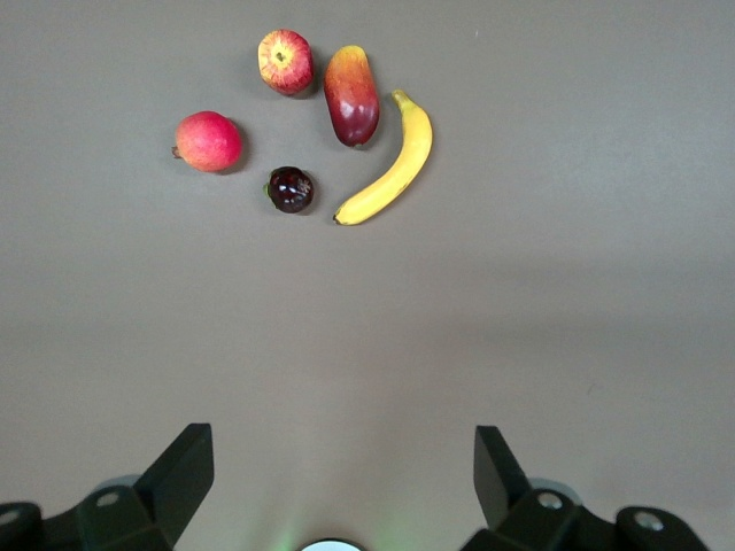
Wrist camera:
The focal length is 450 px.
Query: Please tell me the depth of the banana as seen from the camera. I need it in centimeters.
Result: It's about 58 cm away.
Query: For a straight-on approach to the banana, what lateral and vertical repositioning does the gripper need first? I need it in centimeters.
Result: Jog 1 cm to the right and 13 cm up.
